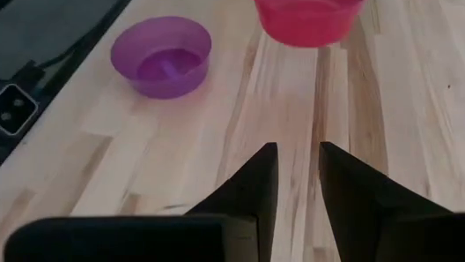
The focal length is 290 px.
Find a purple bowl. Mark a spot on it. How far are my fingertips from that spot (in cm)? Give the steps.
Where the fingertips would meet: at (302, 153), depth ~ 10.9 cm
Purple bowl: at (160, 50), depth ~ 40.7 cm
Forward = object depth - fingertip depth = 40.7 - 10.9 = 29.8 cm
Right of the fingertips ~ -17.3 cm
Down from the fingertips ~ -9.5 cm
Total distance = sqrt(forward**2 + right**2 + down**2) = sqrt(29.8**2 + (-17.3)**2 + (-9.5)**2) = 35.7 cm
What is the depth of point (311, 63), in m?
0.417
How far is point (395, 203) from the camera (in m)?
0.061
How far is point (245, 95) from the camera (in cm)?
37.3
